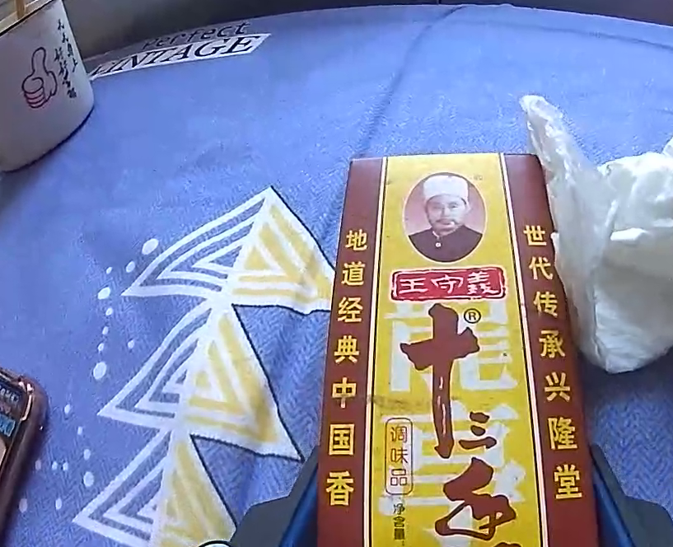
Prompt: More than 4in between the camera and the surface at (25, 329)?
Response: Yes.

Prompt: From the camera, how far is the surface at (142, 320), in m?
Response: 0.17m.

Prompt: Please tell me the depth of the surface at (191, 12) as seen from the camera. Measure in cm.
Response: 43cm.

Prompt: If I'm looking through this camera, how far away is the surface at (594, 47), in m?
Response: 0.25m.

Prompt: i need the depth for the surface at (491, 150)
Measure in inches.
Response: 8in.

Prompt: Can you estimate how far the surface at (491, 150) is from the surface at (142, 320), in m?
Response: 0.15m.

